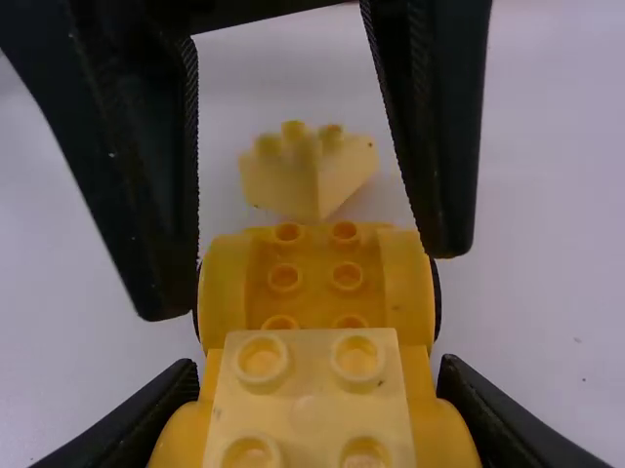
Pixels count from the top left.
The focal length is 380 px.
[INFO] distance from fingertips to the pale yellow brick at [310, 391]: 3 cm
